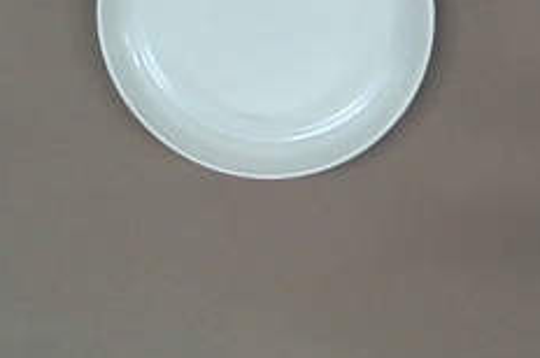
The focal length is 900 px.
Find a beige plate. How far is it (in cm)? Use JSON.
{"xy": [266, 15], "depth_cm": 55.1}
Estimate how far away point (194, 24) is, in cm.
55.1
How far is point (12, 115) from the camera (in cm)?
57.2
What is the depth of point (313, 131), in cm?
56.8
